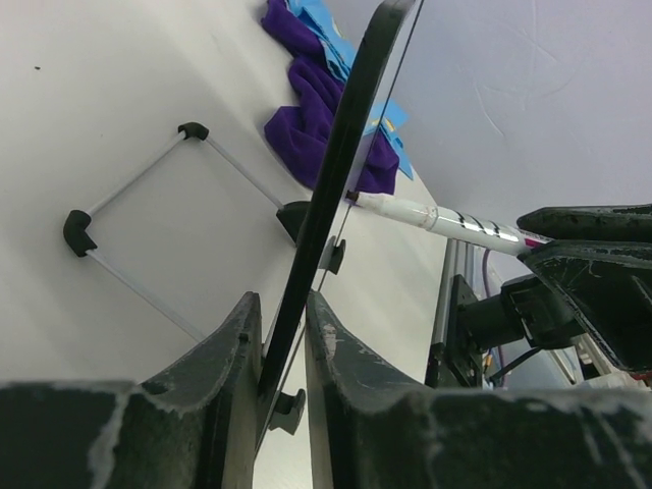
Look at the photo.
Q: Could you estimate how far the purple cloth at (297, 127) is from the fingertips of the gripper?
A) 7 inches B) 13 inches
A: B
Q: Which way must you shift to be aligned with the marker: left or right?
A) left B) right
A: B
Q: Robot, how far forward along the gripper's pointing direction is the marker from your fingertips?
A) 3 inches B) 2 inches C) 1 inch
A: C
